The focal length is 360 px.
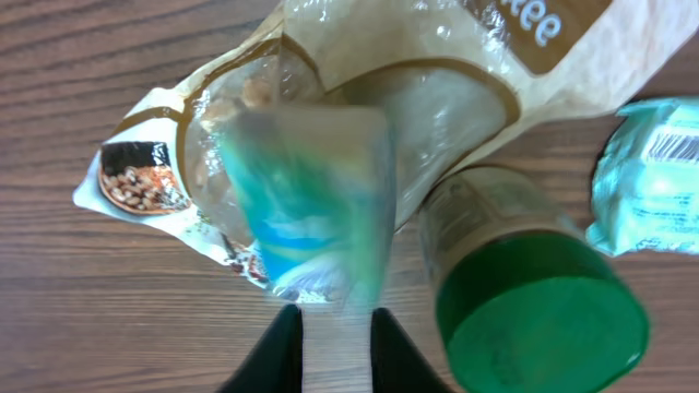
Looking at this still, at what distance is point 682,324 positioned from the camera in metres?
0.223

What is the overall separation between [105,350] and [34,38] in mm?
215

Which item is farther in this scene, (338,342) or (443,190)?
(338,342)

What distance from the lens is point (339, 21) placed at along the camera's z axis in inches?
4.49

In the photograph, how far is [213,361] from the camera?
0.260 meters

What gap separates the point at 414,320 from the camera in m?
0.231

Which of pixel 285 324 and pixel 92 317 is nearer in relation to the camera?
pixel 285 324

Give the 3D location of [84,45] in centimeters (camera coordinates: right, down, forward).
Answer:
(-11.8, -6.7, 15.8)

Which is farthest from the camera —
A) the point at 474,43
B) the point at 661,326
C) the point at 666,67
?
the point at 661,326

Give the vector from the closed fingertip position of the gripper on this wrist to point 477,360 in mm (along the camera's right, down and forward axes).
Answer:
(46, 24, 29)

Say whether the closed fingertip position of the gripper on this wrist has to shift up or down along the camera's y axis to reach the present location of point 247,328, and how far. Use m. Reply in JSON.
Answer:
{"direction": "down", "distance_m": 0.056}

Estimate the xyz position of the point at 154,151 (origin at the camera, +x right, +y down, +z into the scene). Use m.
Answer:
(-0.082, -0.019, 0.150)

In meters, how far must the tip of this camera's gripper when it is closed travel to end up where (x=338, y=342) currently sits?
0.164

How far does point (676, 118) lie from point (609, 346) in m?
0.100

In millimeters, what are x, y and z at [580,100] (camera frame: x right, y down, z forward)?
(89, -36, 133)

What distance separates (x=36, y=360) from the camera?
26.8 centimetres

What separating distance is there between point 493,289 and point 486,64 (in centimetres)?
7.4

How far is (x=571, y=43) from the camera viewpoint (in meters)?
0.119

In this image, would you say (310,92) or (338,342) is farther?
(338,342)

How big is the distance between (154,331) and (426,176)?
0.727ft

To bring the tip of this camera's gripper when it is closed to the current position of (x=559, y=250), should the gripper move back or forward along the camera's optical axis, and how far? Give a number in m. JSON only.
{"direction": "forward", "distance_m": 0.020}

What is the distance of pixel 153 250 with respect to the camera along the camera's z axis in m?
0.212

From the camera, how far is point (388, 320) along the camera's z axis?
8.2 centimetres

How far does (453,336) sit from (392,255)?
0.290 ft

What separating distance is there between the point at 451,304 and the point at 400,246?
0.265 ft

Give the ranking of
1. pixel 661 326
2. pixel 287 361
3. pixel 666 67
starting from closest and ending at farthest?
pixel 287 361 < pixel 666 67 < pixel 661 326

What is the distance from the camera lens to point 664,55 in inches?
5.32
